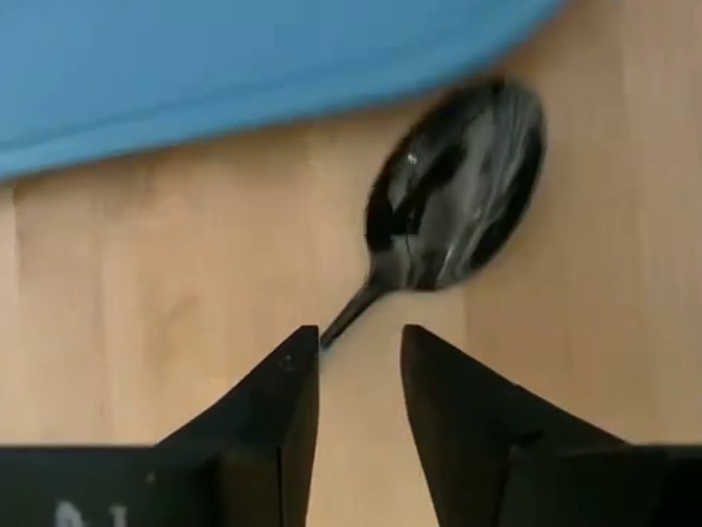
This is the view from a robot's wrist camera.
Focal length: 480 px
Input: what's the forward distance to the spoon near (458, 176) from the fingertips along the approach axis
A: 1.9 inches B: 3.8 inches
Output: A
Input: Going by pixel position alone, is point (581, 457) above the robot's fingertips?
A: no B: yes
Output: A
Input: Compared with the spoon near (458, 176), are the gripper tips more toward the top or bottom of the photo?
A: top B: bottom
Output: B
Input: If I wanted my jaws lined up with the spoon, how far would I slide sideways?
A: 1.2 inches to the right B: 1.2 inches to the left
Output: A
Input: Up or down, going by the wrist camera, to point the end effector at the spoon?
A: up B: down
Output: A
